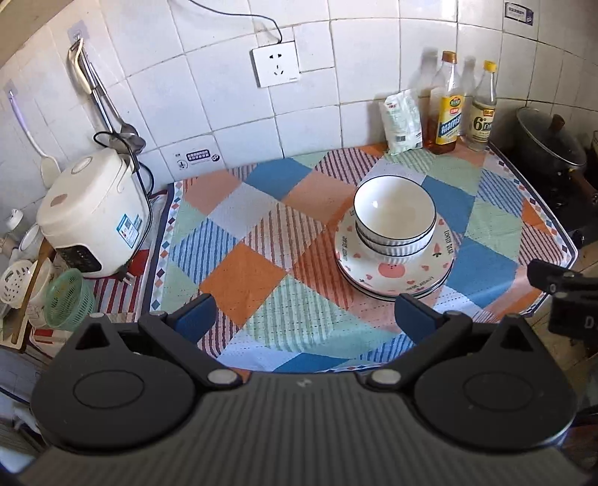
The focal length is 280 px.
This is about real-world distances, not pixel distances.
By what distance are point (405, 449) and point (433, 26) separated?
2.311ft

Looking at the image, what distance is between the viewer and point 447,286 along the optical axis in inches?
16.51

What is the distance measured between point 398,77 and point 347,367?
62.9 cm

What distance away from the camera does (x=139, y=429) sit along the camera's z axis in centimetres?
3.8

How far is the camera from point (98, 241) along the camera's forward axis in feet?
1.48

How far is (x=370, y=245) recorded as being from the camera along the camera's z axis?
1.274ft

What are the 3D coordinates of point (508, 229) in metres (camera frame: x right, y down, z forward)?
(0.426, -0.005, 0.469)

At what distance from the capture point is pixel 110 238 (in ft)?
1.55

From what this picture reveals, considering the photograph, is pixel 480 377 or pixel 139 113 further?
pixel 139 113

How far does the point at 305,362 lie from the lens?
1.447 ft

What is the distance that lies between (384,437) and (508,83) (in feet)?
2.91

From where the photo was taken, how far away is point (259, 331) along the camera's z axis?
16.66 inches

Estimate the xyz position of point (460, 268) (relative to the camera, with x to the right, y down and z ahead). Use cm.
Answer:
(27.7, 6.5, 43.5)

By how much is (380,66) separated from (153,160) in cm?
60.3

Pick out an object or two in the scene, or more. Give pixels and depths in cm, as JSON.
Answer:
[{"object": "white rice cooker", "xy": [93, 212], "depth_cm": 42.7}, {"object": "green basket", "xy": [69, 299], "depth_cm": 46.3}]

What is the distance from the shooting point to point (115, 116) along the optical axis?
515 millimetres

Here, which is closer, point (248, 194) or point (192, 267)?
point (192, 267)
